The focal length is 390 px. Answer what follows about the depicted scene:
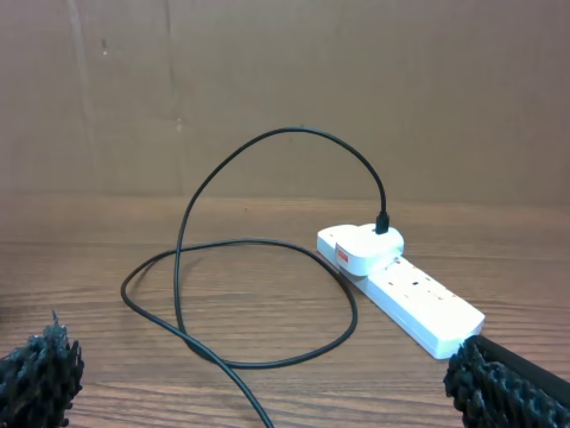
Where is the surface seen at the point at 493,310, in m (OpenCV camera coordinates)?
(0.207, 0.096, 0.387)

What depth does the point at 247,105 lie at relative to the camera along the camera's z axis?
575 millimetres

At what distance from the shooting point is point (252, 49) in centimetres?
54.2

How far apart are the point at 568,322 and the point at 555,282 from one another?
0.070 metres

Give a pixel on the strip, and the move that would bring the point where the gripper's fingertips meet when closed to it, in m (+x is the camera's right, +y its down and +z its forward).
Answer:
(409, 285), offset (0.123, 0.035, 0.283)

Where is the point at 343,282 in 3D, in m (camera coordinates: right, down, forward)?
(0.063, 0.074, 0.421)

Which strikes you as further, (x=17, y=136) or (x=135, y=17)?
(x=17, y=136)

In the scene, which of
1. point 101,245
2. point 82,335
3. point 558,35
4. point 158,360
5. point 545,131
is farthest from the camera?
point 545,131

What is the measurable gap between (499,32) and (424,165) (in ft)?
0.664

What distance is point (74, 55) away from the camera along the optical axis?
550 mm

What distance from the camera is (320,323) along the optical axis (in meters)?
0.366

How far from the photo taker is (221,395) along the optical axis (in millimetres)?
292

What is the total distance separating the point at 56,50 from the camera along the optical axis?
1.796ft

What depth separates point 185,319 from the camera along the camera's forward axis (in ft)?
1.205

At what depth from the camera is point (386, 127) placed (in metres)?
0.583

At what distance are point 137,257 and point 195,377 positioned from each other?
207 millimetres

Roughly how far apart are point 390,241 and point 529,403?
331 mm

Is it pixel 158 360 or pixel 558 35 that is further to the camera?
pixel 558 35
